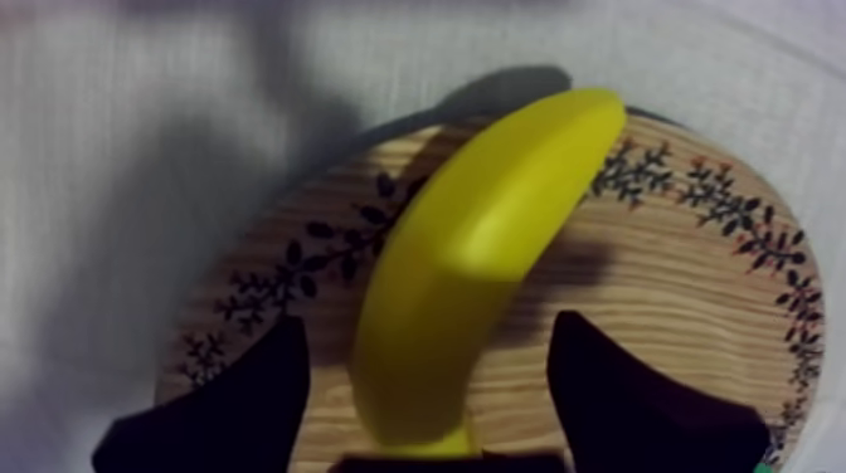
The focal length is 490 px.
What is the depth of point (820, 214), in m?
0.178
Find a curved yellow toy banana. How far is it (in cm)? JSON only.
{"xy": [491, 227], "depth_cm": 11.3}
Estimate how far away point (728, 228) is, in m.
0.161
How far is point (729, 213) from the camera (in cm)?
15.8
